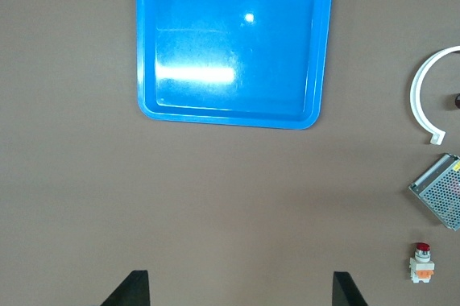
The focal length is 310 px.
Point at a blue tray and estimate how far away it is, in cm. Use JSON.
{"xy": [231, 46], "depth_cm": 57.1}
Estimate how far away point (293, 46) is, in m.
0.569
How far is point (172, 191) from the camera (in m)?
0.629
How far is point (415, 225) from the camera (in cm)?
63.9
